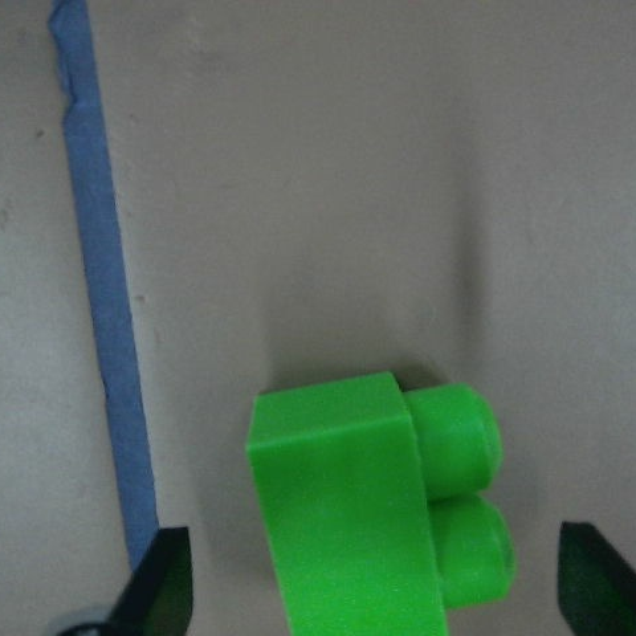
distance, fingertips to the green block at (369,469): 1.4 inches
